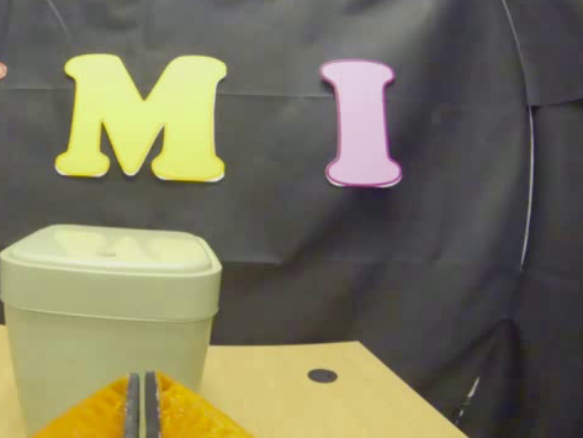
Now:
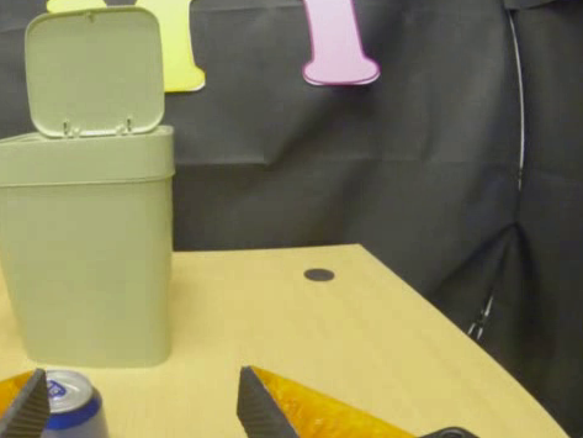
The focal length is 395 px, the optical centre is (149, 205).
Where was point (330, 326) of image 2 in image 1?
[334, 435]
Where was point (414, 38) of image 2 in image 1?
[438, 138]
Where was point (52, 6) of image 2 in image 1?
[71, 70]
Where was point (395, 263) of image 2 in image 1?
[392, 360]
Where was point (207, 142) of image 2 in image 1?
[220, 238]
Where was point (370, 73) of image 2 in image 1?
[392, 176]
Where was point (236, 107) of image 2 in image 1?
[253, 203]
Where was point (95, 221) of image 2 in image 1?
[127, 356]
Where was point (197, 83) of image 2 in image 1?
[216, 174]
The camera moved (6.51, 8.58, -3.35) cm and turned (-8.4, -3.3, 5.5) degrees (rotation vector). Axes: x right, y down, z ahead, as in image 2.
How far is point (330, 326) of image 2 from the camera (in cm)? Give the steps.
Same point in image 1: (334, 435)
Lens distortion: too large to triangulate
Depth ≈ 48.3 cm
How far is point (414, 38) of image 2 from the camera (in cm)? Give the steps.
Same point in image 1: (438, 138)
Lens distortion: too large to triangulate
Depth ≈ 62.7 cm
